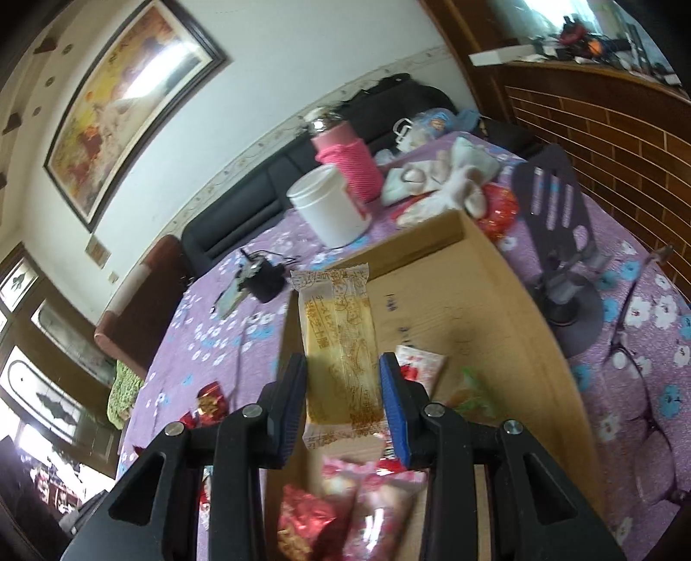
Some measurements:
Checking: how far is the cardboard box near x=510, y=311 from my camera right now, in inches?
approx. 6.9 inches
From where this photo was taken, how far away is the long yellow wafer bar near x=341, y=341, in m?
approx. 0.127 meters
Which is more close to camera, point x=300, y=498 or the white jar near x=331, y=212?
point x=300, y=498
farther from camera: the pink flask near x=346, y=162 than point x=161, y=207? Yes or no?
no
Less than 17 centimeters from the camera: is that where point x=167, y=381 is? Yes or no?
no
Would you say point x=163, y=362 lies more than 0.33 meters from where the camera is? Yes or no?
yes
